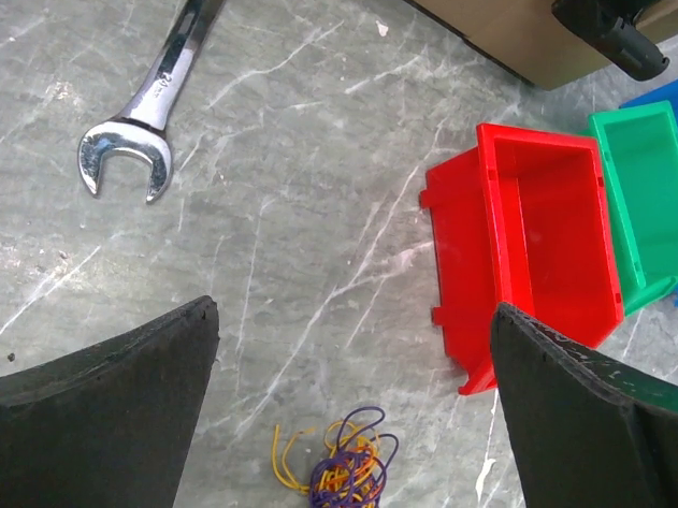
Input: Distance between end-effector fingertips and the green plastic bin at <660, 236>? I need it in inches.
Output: about 16.1 in
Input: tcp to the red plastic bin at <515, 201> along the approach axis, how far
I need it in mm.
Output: about 214 mm
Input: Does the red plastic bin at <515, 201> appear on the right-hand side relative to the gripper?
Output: yes
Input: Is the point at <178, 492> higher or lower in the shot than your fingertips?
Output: lower
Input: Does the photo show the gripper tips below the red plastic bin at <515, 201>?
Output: yes
